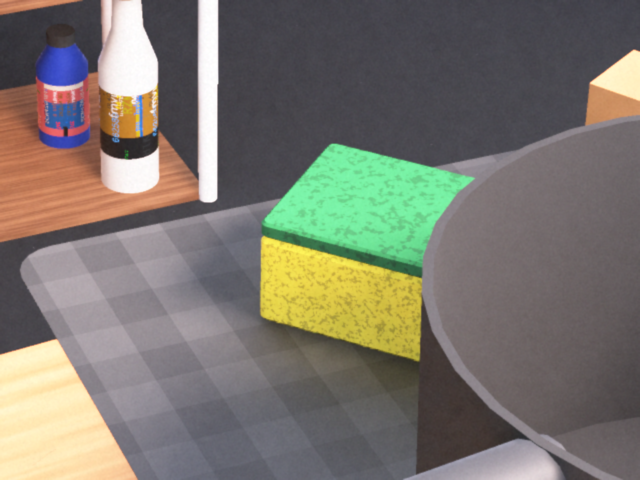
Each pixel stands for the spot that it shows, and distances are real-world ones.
The distance from point <202, 431> to point <567, 224> is 139 mm.
From the look of it, point <586, 49> is 2639 mm from the camera.
From the look of it, point <217, 282> is 798 mm from the camera.
Relative to the camera, point <614, 175> sits at a depth of 679 mm.
Of the pair point <567, 224> and point <274, 186>, the one farther out is point <274, 186>.
The estimated depth of point <202, 431> from the camera is 726 mm.
Seen from the camera, point <418, 230> lies at a depth of 755 mm.
